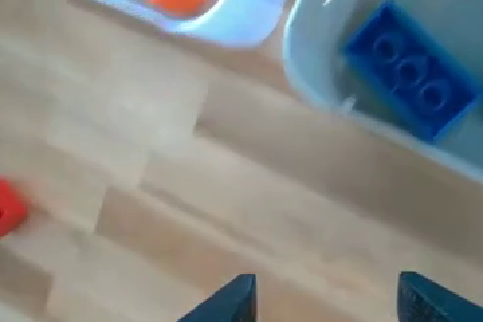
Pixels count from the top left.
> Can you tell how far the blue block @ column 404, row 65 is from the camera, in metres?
About 0.211 m.
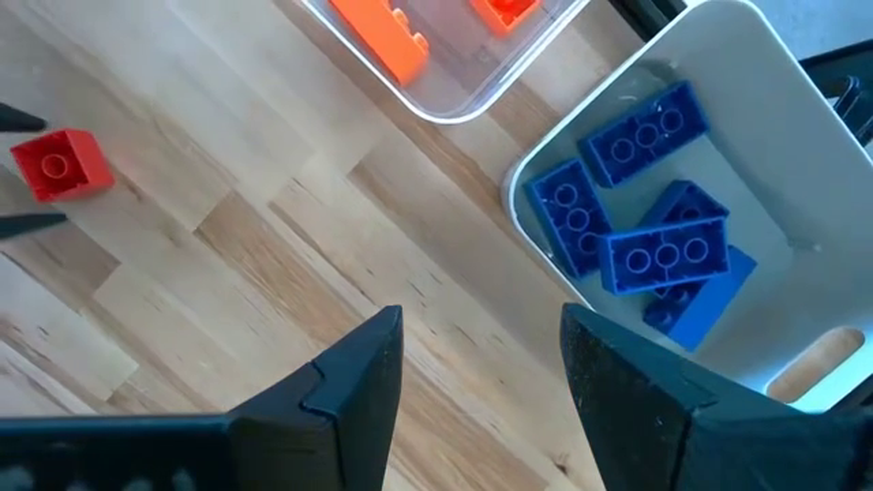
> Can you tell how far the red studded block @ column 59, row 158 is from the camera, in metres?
About 0.243 m.
